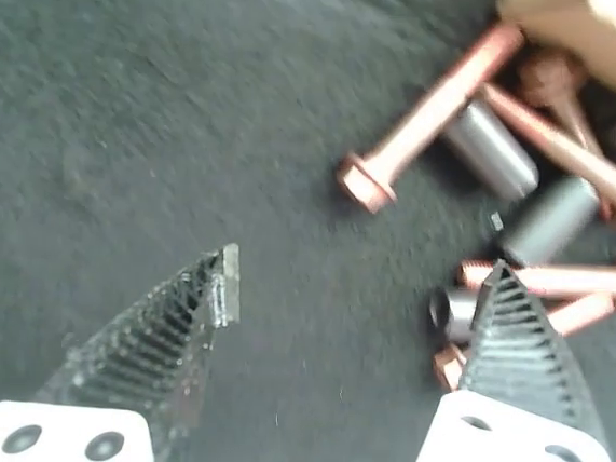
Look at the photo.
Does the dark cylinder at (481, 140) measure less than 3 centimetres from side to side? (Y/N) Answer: Y
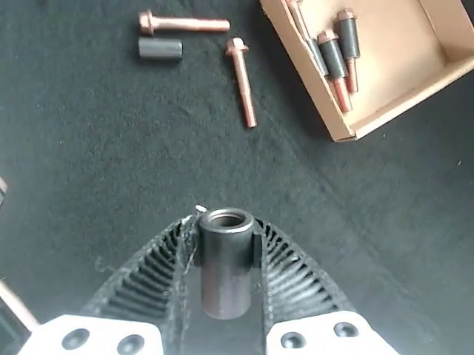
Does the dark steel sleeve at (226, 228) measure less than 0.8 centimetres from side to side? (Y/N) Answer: N
